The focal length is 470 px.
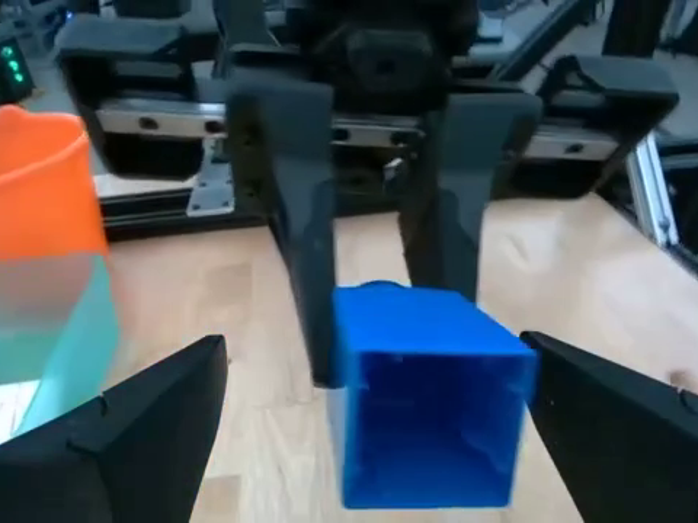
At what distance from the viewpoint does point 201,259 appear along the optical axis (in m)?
0.448

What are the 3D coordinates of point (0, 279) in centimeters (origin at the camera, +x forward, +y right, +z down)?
(34.6, -26.8, 1.4)

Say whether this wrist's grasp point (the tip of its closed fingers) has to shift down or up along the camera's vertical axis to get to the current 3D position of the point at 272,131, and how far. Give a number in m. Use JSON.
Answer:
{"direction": "up", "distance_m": 0.056}

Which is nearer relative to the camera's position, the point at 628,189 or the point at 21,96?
the point at 628,189

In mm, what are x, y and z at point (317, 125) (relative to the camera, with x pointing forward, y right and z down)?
(128, -9, -37)

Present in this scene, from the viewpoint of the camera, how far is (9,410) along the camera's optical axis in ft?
0.863

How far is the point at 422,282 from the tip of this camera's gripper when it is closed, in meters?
0.039

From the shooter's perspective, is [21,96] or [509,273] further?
[21,96]

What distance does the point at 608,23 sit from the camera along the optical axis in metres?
0.438

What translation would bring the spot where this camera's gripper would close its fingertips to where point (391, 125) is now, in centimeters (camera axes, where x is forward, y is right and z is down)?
(4.7, 0.9, -6.5)

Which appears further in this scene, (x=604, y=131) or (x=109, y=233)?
(x=109, y=233)

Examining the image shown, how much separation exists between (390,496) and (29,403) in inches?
9.58

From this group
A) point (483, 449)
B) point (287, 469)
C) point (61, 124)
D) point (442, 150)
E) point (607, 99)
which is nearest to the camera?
point (483, 449)

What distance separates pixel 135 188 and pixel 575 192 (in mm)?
513

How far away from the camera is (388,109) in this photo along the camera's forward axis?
15.6cm

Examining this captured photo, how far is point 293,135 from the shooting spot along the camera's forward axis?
0.128m

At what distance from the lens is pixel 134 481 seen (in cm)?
6.5

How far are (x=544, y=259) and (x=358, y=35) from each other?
0.340 m

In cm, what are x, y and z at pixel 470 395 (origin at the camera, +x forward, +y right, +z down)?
(8.6, 2.2, 2.4)

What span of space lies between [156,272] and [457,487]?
1.326 ft

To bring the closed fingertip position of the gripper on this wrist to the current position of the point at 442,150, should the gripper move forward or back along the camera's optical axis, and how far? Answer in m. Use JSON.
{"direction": "forward", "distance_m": 0.025}

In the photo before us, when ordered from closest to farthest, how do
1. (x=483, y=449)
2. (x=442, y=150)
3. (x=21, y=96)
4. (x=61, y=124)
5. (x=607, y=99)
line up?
1. (x=483, y=449)
2. (x=442, y=150)
3. (x=607, y=99)
4. (x=61, y=124)
5. (x=21, y=96)

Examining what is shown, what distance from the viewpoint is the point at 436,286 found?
0.426 feet

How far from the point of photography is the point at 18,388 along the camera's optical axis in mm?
273

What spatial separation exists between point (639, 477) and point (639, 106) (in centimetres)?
12.9

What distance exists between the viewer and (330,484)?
0.861 ft

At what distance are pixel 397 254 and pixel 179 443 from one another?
0.369 m
